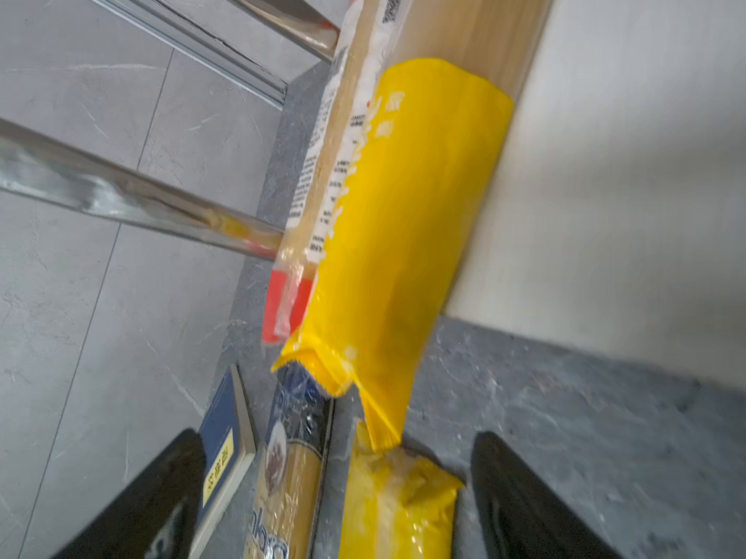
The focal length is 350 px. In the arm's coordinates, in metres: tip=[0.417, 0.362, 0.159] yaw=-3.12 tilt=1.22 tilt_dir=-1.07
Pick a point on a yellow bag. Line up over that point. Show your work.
Yellow bag: at (439, 116)
Spot straight below the gripper: (564, 450)
Gap right in the image ≈ 0.028 m (measured parallel to the ground, though from here the point appears left of the landing spot)
Gap up in the image ≈ 0.120 m
Image right, in the arm's axes = (cos(yaw), sin(yaw)) = (cos(-3.12), sin(-3.12)) = (-1.000, -0.022)
Image up, in the arm's axes = (-sin(yaw), cos(yaw)) = (0.022, -1.000)
Move = gap right × image right + gap up × image up = 0.028 × (-1.000, -0.022) + 0.120 × (0.022, -1.000) = (-0.025, -0.121) m
New position = tip + move = (0.417, 0.362) + (-0.025, -0.121) = (0.392, 0.241) m
Distance to move = √((-0.025)² + (-0.121)²) = 0.124 m
Lined up before the move (within 0.02 m)? 0.124 ≥ 0.02, so no
